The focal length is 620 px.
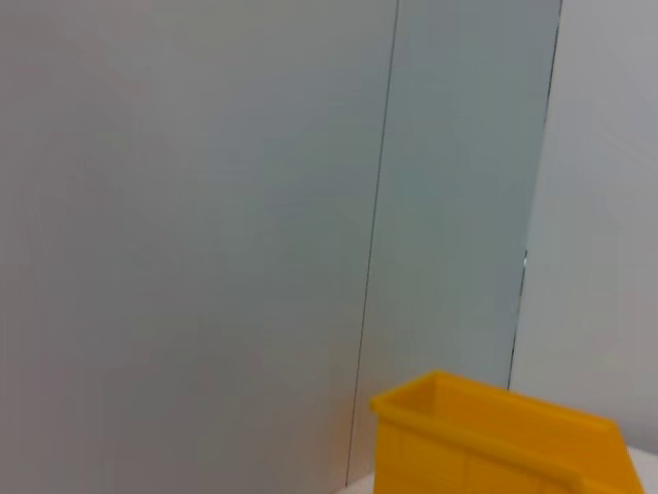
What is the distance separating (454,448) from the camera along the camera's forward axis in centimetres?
53.5

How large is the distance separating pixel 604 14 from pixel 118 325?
800 mm

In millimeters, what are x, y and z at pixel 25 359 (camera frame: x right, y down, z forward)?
(-181, 67, 385)

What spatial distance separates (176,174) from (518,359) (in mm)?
706

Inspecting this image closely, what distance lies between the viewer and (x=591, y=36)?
89.7cm

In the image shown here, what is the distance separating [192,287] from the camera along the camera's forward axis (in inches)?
18.57

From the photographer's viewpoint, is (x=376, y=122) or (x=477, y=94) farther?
(x=477, y=94)

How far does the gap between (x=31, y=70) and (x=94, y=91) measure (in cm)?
3.9

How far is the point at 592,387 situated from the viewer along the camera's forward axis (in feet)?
3.04

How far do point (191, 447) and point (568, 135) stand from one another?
2.311 ft

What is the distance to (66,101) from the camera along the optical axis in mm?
378

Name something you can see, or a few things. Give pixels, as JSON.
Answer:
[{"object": "trash can", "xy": [495, 437]}]

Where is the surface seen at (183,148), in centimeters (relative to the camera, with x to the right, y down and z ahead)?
(-9.9, -7.2, 44.7)

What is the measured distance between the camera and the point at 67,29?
372mm

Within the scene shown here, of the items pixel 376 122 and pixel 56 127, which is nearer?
pixel 56 127

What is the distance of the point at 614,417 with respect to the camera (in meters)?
0.92

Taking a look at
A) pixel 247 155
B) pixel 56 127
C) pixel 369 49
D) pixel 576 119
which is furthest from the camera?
pixel 576 119

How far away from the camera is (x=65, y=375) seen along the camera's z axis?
406mm
